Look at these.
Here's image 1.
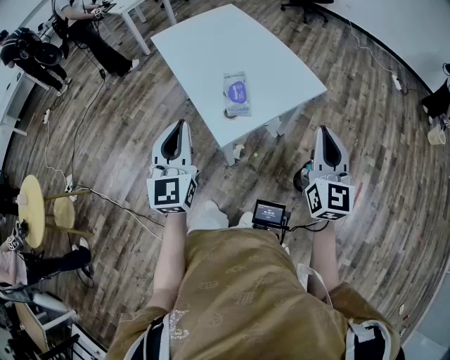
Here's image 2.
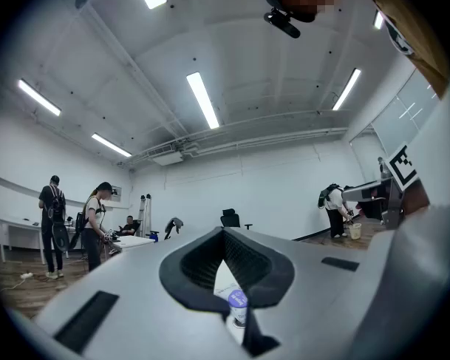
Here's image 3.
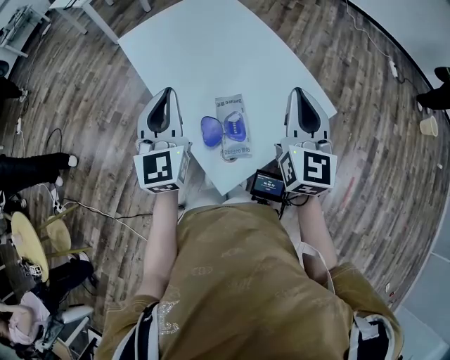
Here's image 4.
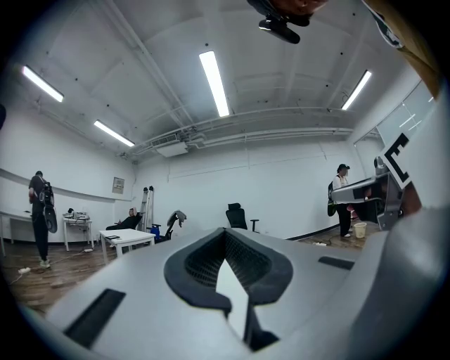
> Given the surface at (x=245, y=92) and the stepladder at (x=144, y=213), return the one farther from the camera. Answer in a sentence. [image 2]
The stepladder at (x=144, y=213) is the farther one.
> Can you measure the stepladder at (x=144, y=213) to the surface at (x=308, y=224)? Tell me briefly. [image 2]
Around 5.0m.
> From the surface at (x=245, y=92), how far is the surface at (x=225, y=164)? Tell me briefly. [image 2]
Straight line: 2.0m.
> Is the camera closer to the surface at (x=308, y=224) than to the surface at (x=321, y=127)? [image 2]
yes
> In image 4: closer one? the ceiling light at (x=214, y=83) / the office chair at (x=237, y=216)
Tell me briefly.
Closer: the ceiling light
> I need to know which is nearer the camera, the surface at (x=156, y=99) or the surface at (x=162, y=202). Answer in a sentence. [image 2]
That's the surface at (x=156, y=99).
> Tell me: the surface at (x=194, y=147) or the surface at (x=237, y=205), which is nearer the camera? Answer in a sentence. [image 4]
The surface at (x=237, y=205) is nearer.
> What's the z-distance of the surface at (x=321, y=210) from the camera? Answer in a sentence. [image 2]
I'd estimate 2.5m.
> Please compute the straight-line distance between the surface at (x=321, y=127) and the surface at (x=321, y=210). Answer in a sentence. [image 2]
They're about 2.9m apart.
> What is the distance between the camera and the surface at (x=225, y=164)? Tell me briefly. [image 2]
Maybe 3.4m.
